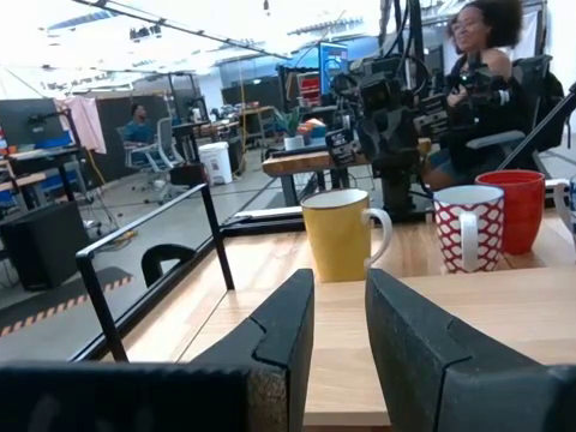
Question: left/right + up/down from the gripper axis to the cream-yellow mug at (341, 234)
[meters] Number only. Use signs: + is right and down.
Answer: (0.030, 0.131)

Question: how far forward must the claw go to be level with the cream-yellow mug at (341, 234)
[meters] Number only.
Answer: 0.361

